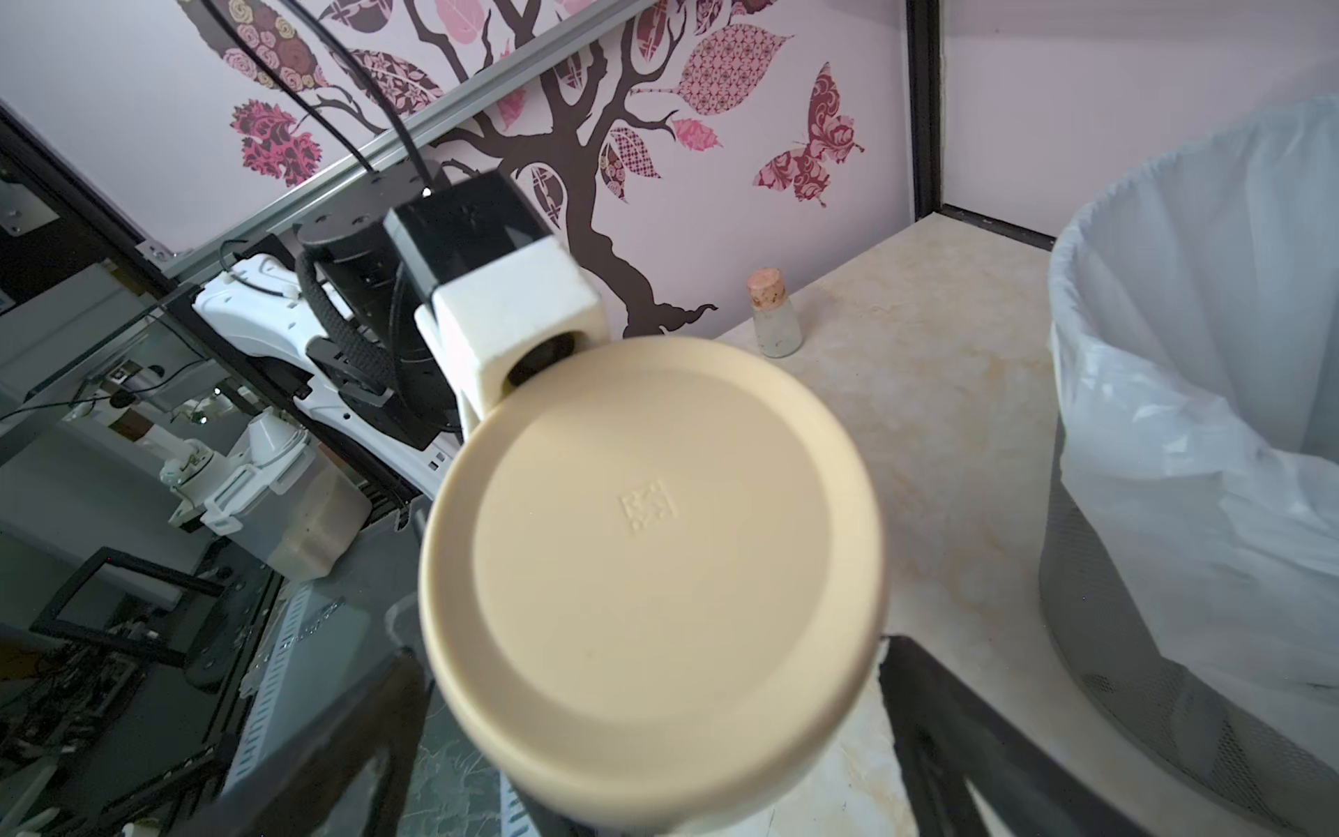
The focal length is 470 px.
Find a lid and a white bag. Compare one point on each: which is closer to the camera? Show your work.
Lid: pixel (653, 568), depth ≈ 7.3 cm
White bag: pixel (1197, 259), depth ≈ 25.3 cm
Compare the depths: 7.3 < 25.3
Closer to the camera: lid
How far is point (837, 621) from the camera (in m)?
0.065
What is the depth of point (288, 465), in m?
0.719
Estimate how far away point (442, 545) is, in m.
0.080
